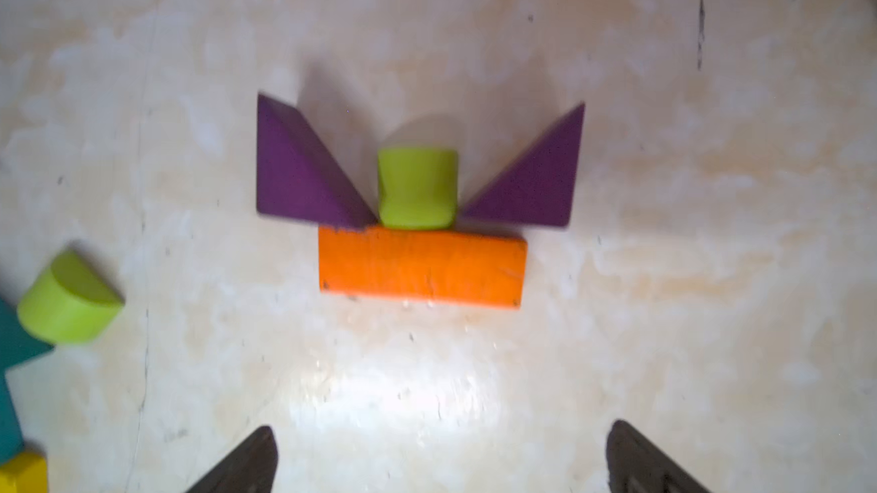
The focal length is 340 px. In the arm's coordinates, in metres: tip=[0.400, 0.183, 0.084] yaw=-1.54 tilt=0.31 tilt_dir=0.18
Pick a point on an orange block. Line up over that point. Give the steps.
Orange block: pixel (377, 261)
Going straight down, the gripper lands at: (442, 346)
Gap right in the image ≈ -0.028 m
Gap up in the image ≈ 0.042 m
Image right, in the arm's axes = (cos(yaw), sin(yaw)) = (cos(-1.54), sin(-1.54)) = (0.031, -1.000)
Image up, in the arm's axes = (-sin(yaw), cos(yaw)) = (1.000, 0.031)
Move = gap right · image right + gap up · image up = -0.028 · (0.031, -1.000) + 0.042 · (1.000, 0.031) = (0.041, 0.029) m
New position = tip + move = (0.400, 0.183) + (0.041, 0.029) = (0.441, 0.212) m
Length of the move = √(0.041² + 0.029²) = 0.050 m
Lined up to begin with (within 0.02 m)? 0.050 ≥ 0.02, so no
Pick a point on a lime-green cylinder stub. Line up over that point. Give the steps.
Lime-green cylinder stub: pixel (68, 305)
Going straight down, the gripper lands at: (442, 346)
Gap right in the image ≈ -0.174 m
Gap up in the image ≈ 0.020 m
Image right, in the arm's axes = (cos(yaw), sin(yaw)) = (cos(-1.54), sin(-1.54)) = (0.031, -1.000)
Image up, in the arm's axes = (-sin(yaw), cos(yaw)) = (1.000, 0.031)
Move = gap right · image right + gap up · image up = -0.174 · (0.031, -1.000) + 0.020 · (1.000, 0.031) = (0.015, 0.175) m
New position = tip + move = (0.400, 0.183) + (0.015, 0.175) = (0.415, 0.358) m
Length of the move = √(0.015² + 0.175²) = 0.176 m
Lined up to begin with (within 0.02 m)? 0.176 ≥ 0.02, so no
